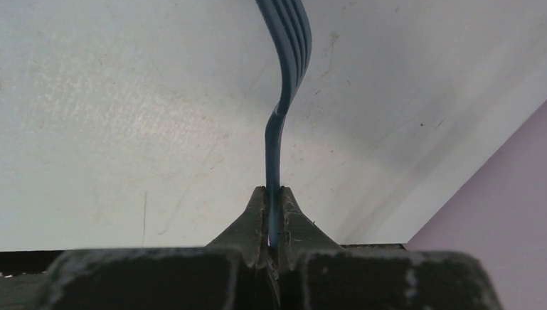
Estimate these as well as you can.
- the fork at (283, 92) depth (from camera): 10.8 cm
- deeper of the surface at (40, 62) and the surface at (289, 136): The surface at (289, 136)
- the surface at (258, 223)-the surface at (503, 284) closer to camera: The surface at (258, 223)
